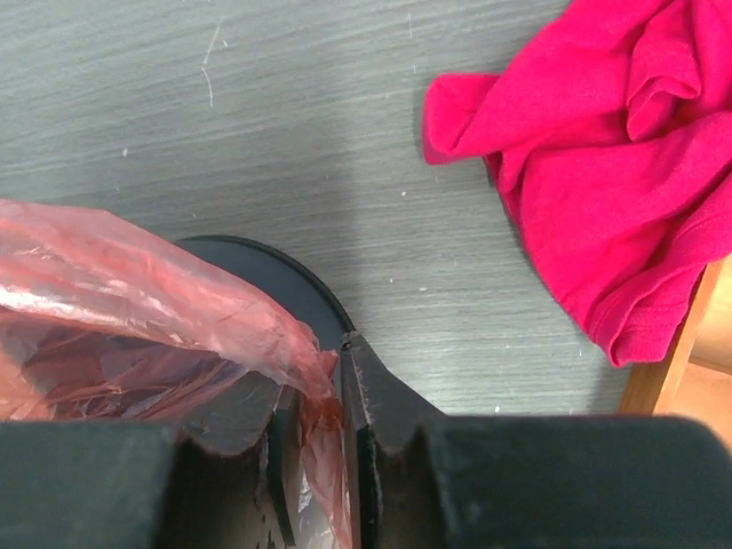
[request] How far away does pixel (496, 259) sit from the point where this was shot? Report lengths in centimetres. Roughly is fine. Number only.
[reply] 32
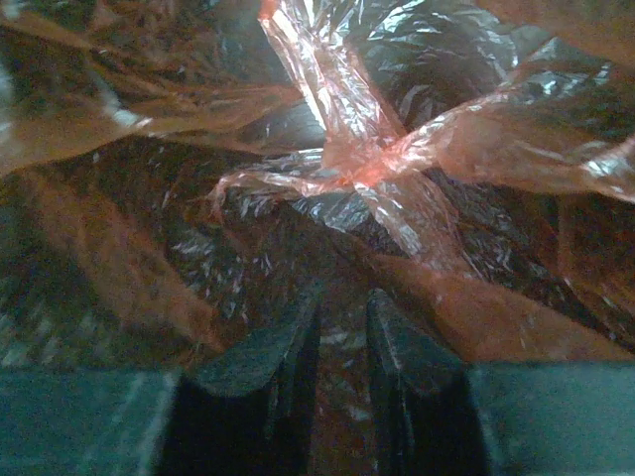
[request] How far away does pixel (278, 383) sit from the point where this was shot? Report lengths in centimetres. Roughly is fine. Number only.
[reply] 7
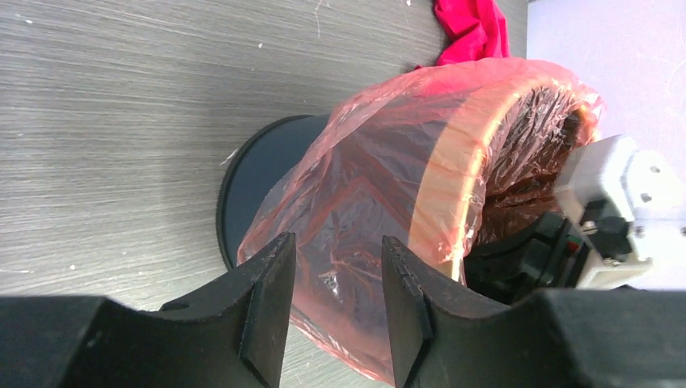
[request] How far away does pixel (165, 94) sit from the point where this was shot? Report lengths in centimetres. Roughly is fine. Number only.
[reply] 31
